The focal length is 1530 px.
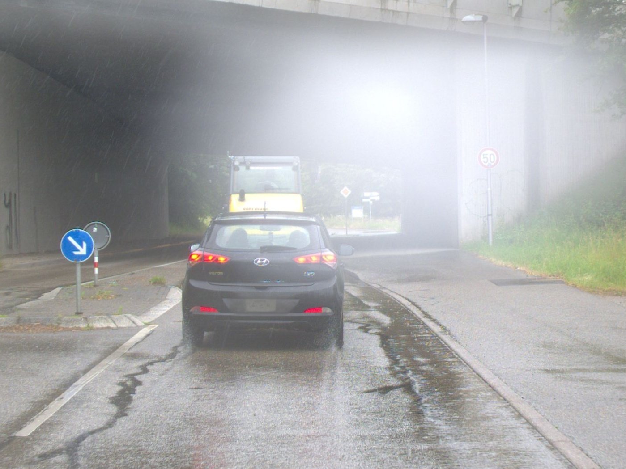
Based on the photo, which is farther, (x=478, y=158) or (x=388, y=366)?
(x=478, y=158)

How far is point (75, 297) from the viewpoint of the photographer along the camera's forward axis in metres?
19.2

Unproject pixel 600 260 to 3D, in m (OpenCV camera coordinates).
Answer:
(5.87, 0.52, 31.39)

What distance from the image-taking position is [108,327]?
18.8 metres

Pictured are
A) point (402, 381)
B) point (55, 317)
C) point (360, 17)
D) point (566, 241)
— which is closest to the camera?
point (402, 381)

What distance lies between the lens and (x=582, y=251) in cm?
3499

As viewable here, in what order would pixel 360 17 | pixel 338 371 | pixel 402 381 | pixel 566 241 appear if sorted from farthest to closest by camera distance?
pixel 360 17 → pixel 566 241 → pixel 338 371 → pixel 402 381

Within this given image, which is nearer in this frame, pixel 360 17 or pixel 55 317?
pixel 55 317

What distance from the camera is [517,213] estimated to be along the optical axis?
48258 mm

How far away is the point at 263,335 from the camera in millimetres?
15432

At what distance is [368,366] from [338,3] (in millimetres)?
30046

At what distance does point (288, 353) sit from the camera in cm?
1555

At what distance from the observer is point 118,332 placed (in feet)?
61.0

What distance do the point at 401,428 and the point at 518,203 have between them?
38152 mm

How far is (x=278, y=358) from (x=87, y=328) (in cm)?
420

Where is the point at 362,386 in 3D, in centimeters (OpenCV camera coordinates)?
(41, 127, 1287)

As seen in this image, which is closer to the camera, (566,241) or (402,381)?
(402,381)

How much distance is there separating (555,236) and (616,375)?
2653 centimetres

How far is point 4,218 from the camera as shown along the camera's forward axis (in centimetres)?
4551

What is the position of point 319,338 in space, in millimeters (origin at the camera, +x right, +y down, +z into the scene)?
(62, 1044, 15447)

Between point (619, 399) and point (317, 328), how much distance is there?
4.39 meters

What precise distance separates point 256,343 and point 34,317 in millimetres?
4260

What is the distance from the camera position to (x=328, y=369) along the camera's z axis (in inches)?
612
